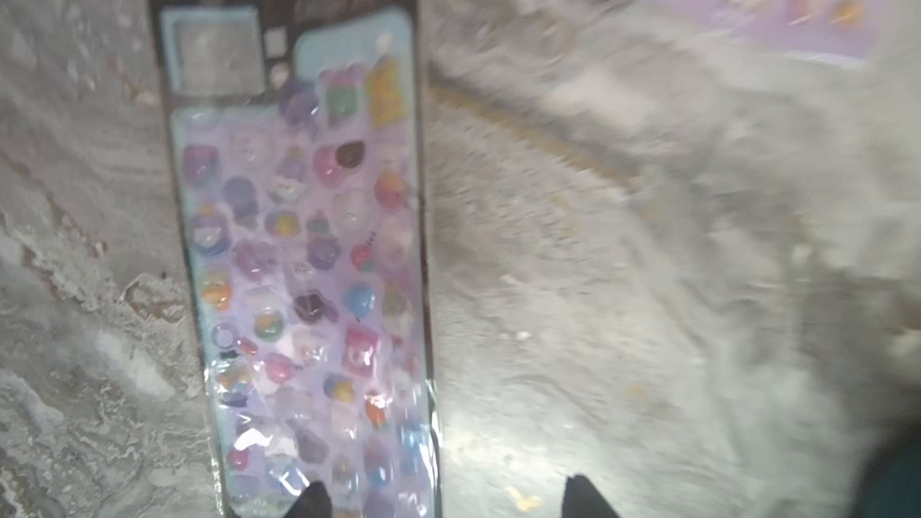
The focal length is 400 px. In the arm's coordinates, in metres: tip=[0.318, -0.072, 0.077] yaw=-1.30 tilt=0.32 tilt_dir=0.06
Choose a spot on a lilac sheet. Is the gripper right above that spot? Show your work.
Lilac sheet: at (305, 273)
Going straight down, the gripper lands at: (436, 381)
Offset right in the picture ≈ -0.047 m
Offset up in the picture ≈ 0.040 m
Picture right, in the arm's axes = (cos(yaw), sin(yaw)) = (cos(-1.30), sin(-1.30)) = (0.267, -0.964)
Picture up, in the arm's axes = (-sin(yaw), cos(yaw)) = (0.964, 0.267)
Move = offset right · picture right + offset up · picture up = -0.047 · (0.267, -0.964) + 0.040 · (0.964, 0.267) = (0.026, 0.056) m
New position = tip + move = (0.318, -0.072) + (0.026, 0.056) = (0.344, -0.016) m
Distance to move = √(0.026² + 0.056²) = 0.062 m
Lined up (within 0.02 m)? 0.062 ≥ 0.02, so no
